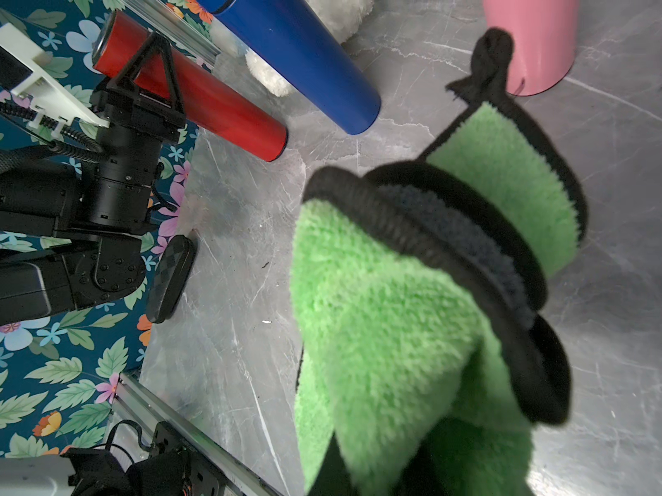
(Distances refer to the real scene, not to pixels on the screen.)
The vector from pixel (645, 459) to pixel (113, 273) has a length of 0.476 metres.
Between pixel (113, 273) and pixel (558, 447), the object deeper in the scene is pixel (113, 273).
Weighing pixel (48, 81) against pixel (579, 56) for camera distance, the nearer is pixel (579, 56).
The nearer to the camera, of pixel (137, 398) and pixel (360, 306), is pixel (360, 306).
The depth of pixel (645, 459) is 0.159 metres.
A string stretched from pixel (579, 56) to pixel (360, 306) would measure 0.316 metres.
